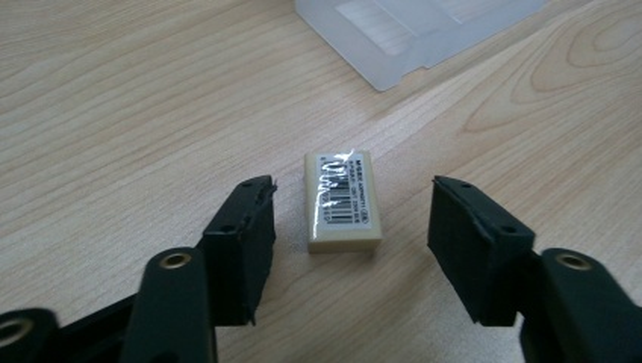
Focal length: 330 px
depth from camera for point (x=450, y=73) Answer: 15.3 cm
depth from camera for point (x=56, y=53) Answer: 14.6 cm
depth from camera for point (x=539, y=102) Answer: 14.7 cm
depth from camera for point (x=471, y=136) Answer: 13.6 cm
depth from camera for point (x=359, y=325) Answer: 9.9 cm
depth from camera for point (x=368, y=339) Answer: 9.7 cm
